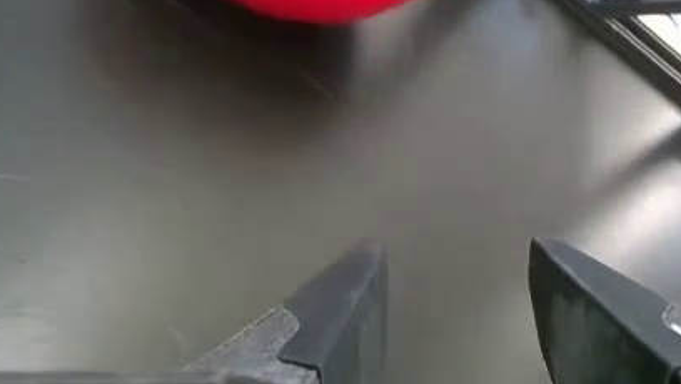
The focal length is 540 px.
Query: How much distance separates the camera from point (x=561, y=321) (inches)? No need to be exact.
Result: 3 inches
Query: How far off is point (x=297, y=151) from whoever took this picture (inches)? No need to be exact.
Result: 14 inches
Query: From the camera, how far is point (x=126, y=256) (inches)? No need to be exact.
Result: 11 inches
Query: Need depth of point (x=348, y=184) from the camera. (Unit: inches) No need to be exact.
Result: 14 inches
